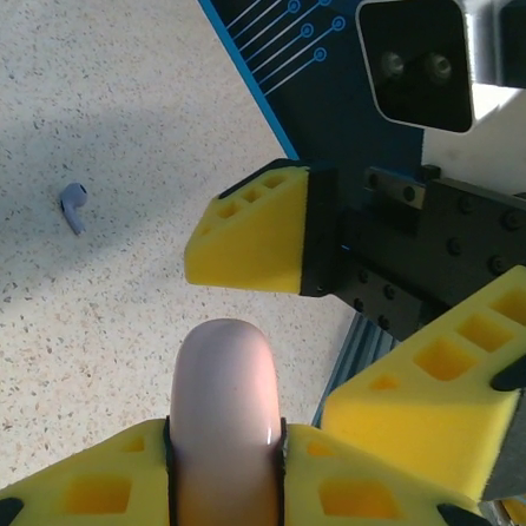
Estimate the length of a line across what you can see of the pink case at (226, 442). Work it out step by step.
True size ~ 1.9 cm
Endpoints: (171, 442), (282, 442)
Size in pixels = 282 - 171 = 111 px
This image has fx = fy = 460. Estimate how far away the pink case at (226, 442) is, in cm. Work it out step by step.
Depth = focal length * true size / size in pixels = 460 * 1.9 / 111 = 7.9 cm
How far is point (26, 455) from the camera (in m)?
0.218
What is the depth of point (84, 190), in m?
0.293
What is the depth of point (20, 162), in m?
0.282
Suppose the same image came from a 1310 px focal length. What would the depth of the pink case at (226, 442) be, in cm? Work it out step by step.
Depth = focal length * true size / size in pixels = 1310 * 1.9 / 111 = 22.4 cm
